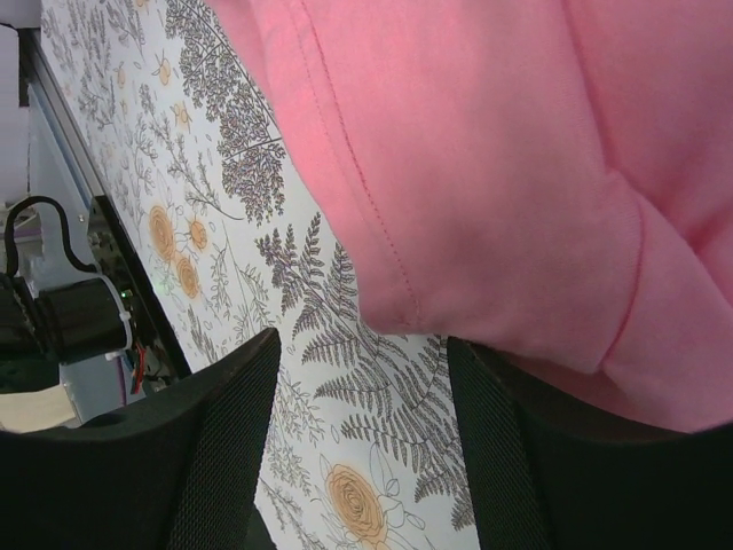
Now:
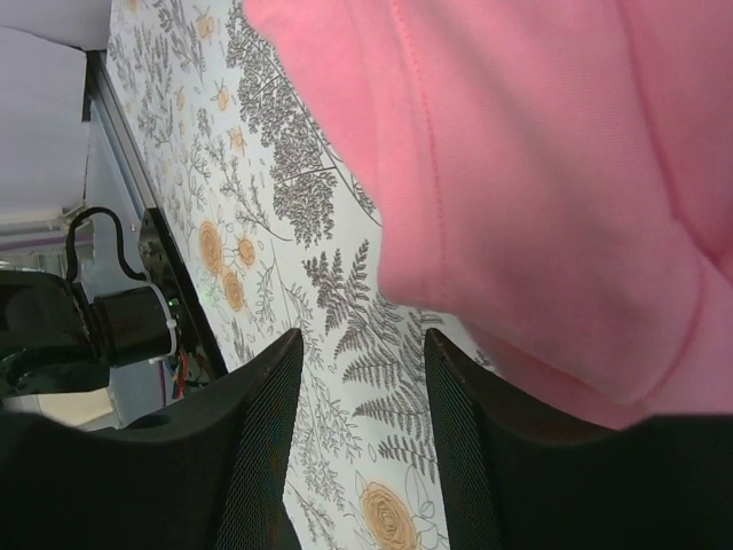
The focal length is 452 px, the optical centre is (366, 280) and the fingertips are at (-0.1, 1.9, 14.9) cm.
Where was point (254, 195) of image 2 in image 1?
[203, 174]
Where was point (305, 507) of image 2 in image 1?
[272, 495]
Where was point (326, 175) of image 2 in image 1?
[275, 147]
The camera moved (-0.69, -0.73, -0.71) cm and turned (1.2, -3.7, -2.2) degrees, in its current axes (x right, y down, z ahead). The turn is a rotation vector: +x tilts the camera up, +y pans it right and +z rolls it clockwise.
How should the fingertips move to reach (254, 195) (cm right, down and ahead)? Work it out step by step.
In image 1: (203, 174)
Lens distortion: small, but the point shifts too little to triangulate reliably
Depth ≈ 26.2 cm
Right of the camera = (x − centre x) × depth ÷ focal length = (254 − 366) × 26.2 ÷ 452 = -6.5 cm
Down from the camera = (y − centre y) × depth ÷ focal length = (195 − 280) × 26.2 ÷ 452 = -4.9 cm
Offset = (right, down, depth) − fingertips = (-6.5, -4.9, 26.2) − (-0.1, 1.9, 14.9) = (-6.4, -6.8, 11.3) cm
Between the fingers? no
